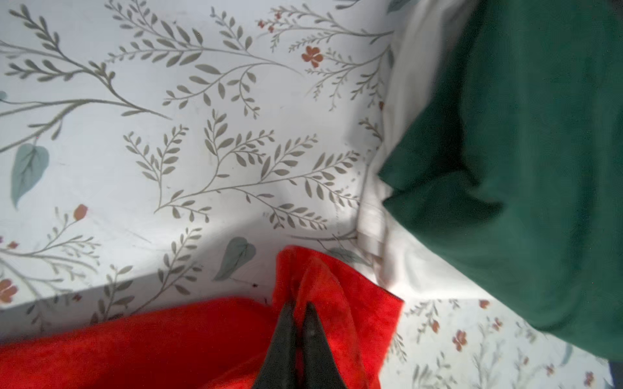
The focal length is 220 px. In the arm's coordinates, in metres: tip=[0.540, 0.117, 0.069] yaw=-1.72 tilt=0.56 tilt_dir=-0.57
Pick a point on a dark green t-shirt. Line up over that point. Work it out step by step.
Dark green t-shirt: pixel (539, 169)
Spot straight below the gripper: (277, 271)
Error right in the picture ≈ 0.113 m
Error up in the picture ≈ 0.061 m
Picture right, in the arm's axes = (cos(yaw), sin(yaw)) = (cos(-1.72), sin(-1.72)) = (-0.149, -0.989)
Picture up, in the arm's axes = (-sin(yaw), cos(yaw)) = (0.989, -0.149)
Move = error right × picture right + error up × picture up = 0.113 × (-0.149, -0.989) + 0.061 × (0.989, -0.149) = (0.043, -0.121) m
Target = tip + move = (0.540, 0.117) + (0.043, -0.121) = (0.583, -0.004) m
Distance to move = √(0.043² + (-0.121)²) = 0.128 m
Lined up to begin with (within 0.02 m)? 0.128 ≥ 0.02, so no
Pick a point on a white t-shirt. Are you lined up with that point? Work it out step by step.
White t-shirt: pixel (410, 84)
Spot straight below the gripper: (277, 271)
Error right in the picture ≈ 0.083 m
Error up in the picture ≈ 0.118 m
Picture right, in the arm's axes = (cos(yaw), sin(yaw)) = (cos(-1.72), sin(-1.72)) = (-0.149, -0.989)
Picture up, in the arm's axes = (-sin(yaw), cos(yaw)) = (0.989, -0.149)
Move = error right × picture right + error up × picture up = 0.083 × (-0.149, -0.989) + 0.118 × (0.989, -0.149) = (0.104, -0.100) m
Target = tip + move = (0.540, 0.117) + (0.104, -0.100) = (0.644, 0.017) m
Distance to move = √(0.104² + (-0.100)²) = 0.144 m
Lined up (within 0.02 m)? 0.144 ≥ 0.02, so no
